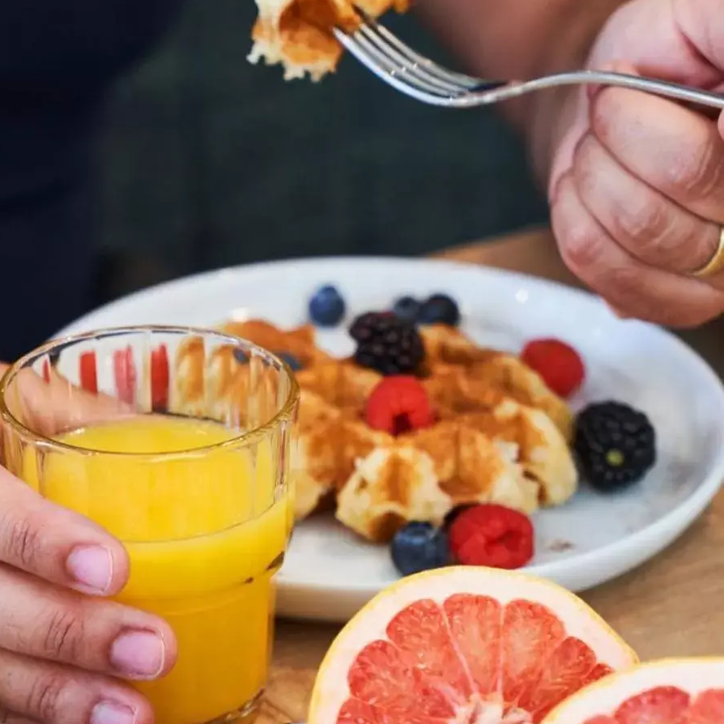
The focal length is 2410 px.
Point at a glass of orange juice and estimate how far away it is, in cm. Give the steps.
Pixel: (169, 490)
Opposite edges: (108, 331), (253, 712)
Size in the image = √((253 - 108)² + (712 - 331)²) = 408 px
True size ≈ 11.5 cm
Distance = focal length · true size / size in the image = 2410 · 11.5 / 408 = 67.9 cm
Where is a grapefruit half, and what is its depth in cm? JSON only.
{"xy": [446, 694], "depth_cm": 59.6}
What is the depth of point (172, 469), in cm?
65.4
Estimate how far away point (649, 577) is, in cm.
75.3
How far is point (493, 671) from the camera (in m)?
0.599
